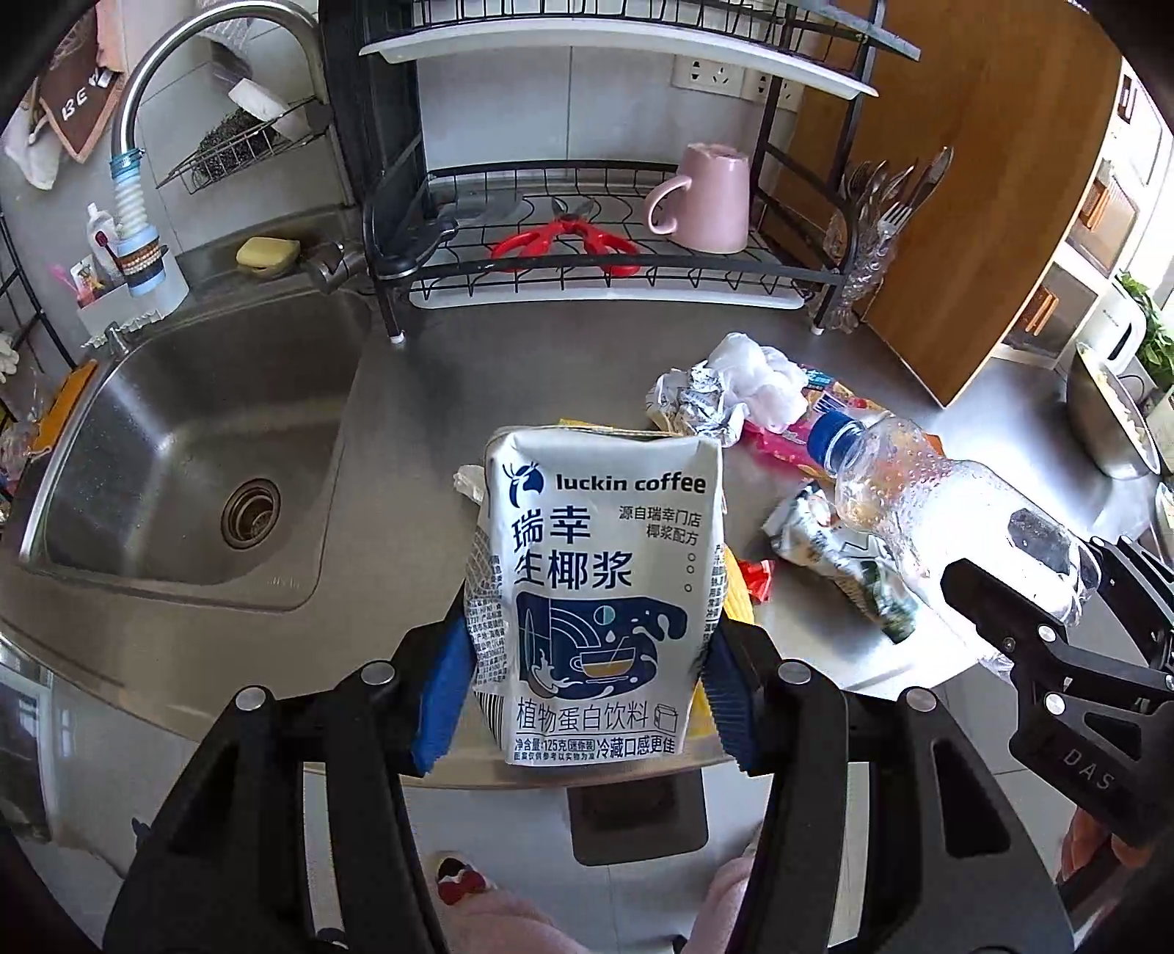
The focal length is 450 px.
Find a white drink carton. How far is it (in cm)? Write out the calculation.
Pixel: (599, 588)
Edge pixels: (464, 597), (722, 597)
Size in the image = 722 − 464 = 258 px
Real size ≈ 5.6 cm
Depth = focal length × real size / size in the image = 450 × 5.6 / 258 = 9.8 cm
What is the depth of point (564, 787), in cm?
19.0
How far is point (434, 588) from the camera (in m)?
0.244
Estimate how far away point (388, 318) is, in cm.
33.5
